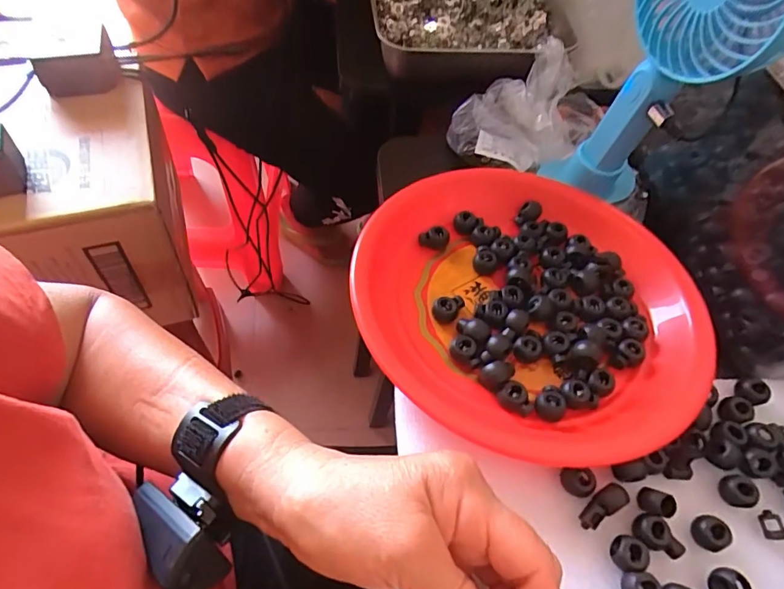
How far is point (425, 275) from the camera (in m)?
0.30
